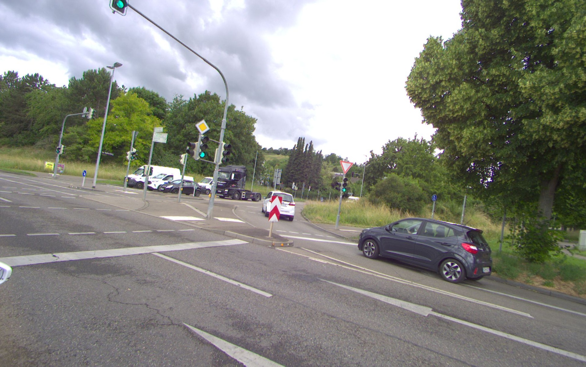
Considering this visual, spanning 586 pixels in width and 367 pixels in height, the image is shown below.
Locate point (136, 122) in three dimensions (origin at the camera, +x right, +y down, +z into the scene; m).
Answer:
(-24.09, -10.18, 46.04)

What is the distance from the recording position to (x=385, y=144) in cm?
4711

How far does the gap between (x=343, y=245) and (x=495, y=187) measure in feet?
21.1

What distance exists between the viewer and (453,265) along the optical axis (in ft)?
24.5

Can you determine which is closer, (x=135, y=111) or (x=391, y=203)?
(x=391, y=203)

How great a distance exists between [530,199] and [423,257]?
640cm

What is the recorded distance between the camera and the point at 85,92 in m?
47.1

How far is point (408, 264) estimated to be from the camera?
9.32m

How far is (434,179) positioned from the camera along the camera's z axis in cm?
3324

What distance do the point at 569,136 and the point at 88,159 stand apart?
52834 mm

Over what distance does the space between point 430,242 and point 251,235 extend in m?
4.99

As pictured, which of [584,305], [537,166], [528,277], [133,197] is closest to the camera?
[584,305]

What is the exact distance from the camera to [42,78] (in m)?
56.5

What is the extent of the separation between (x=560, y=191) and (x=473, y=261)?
234 inches

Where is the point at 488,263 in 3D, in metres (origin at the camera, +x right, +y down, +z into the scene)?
(4.82, 1.70, 7.48)

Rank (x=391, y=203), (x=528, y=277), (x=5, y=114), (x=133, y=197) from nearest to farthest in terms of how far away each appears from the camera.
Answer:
(x=528, y=277)
(x=133, y=197)
(x=391, y=203)
(x=5, y=114)

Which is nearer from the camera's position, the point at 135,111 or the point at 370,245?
the point at 370,245

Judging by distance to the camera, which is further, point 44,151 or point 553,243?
point 44,151

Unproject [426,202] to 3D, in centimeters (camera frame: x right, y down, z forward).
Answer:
(1177, 90, 2677)

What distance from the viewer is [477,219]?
2808cm

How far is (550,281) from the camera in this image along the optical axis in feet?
28.9

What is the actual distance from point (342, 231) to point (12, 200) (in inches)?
559

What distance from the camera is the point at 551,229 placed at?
10.1m
